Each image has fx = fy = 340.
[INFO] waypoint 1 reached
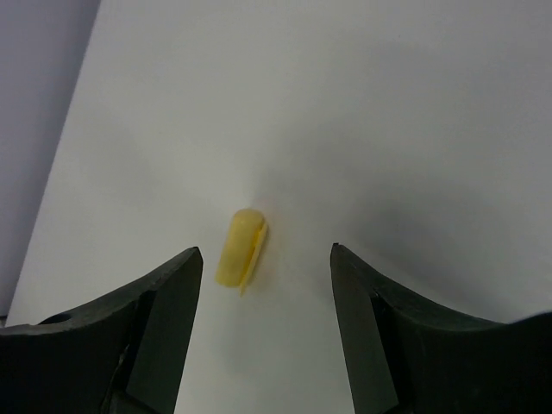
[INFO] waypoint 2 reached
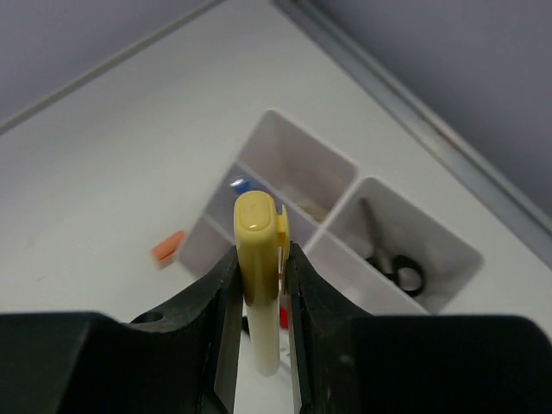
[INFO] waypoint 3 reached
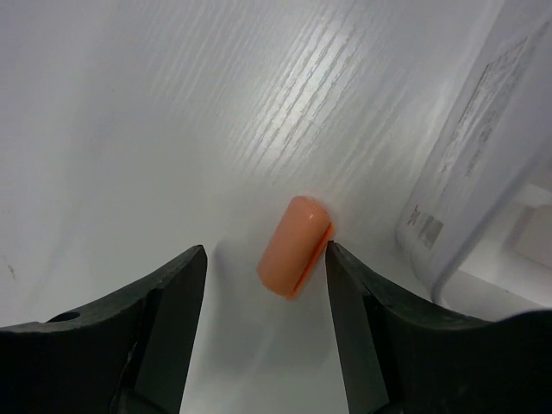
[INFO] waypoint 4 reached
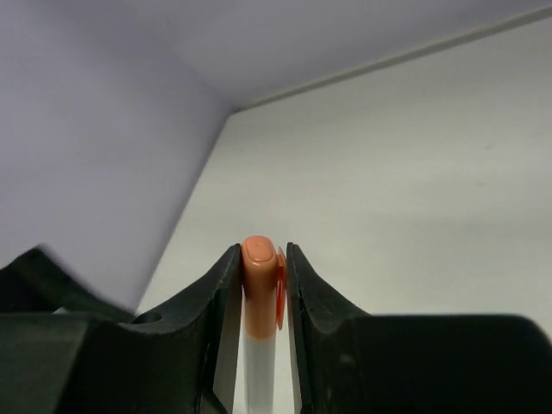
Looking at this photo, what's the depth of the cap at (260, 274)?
About 13.3 cm
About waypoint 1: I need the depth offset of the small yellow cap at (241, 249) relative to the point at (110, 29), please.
About -11.7 cm
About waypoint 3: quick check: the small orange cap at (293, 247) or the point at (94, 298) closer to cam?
The small orange cap at (293, 247)
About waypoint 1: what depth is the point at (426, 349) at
About 5.4 cm
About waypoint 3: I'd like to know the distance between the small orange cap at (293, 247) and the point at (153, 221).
About 7.5 cm
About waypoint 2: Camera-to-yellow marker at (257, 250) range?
About 11.1 cm
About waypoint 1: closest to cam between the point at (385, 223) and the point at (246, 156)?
The point at (385, 223)
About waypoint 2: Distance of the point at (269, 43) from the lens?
About 48.2 cm
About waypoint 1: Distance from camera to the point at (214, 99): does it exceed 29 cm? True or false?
False
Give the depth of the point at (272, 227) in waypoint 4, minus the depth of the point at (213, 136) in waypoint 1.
37.8 cm
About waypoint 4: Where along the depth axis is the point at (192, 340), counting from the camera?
About 6.5 cm
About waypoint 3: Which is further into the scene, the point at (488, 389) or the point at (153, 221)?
The point at (153, 221)
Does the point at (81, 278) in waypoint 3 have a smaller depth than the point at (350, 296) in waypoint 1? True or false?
False
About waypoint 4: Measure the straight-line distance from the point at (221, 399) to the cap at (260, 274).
About 4.8 cm
